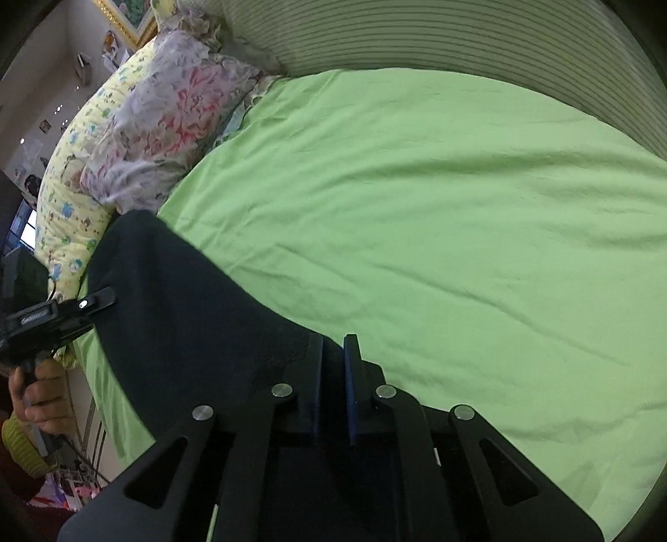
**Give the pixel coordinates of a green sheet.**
(x=438, y=229)

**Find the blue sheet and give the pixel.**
Not in this picture.

